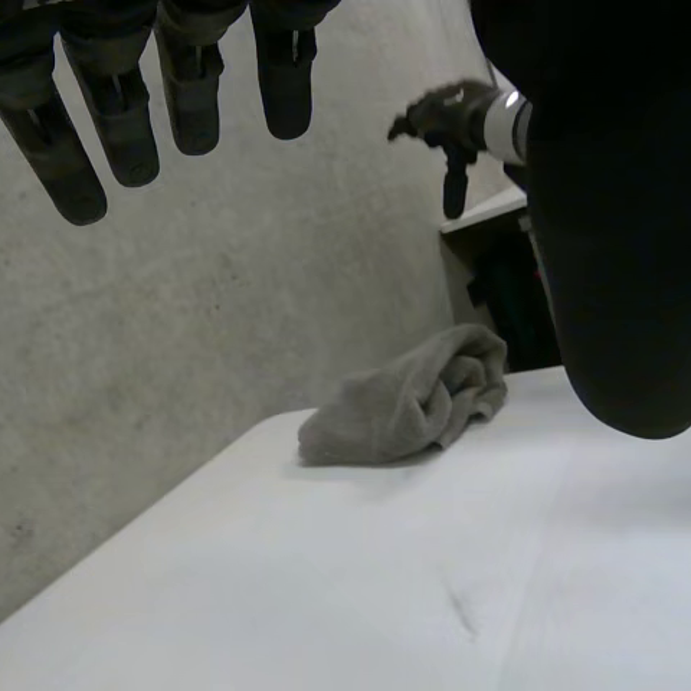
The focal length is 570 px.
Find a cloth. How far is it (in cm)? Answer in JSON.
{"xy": [406, 406], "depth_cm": 55.4}
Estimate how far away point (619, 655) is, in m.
0.290
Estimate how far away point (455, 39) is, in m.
2.165
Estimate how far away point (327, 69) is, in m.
1.376
